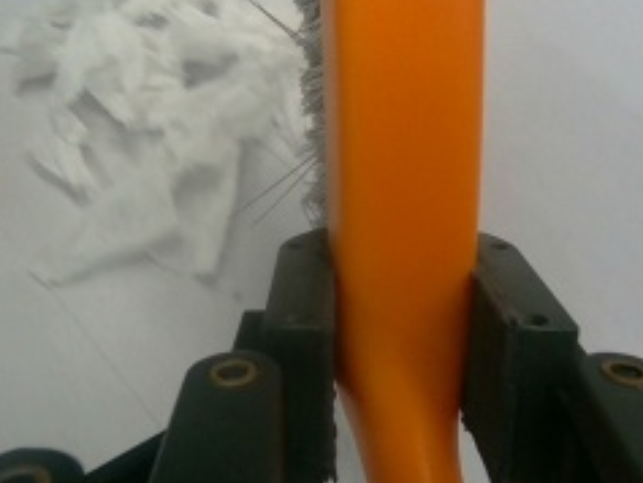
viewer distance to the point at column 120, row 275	8 in
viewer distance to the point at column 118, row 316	8 in
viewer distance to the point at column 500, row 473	3 in
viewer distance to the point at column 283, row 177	9 in
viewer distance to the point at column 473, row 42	3 in
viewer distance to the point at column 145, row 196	9 in
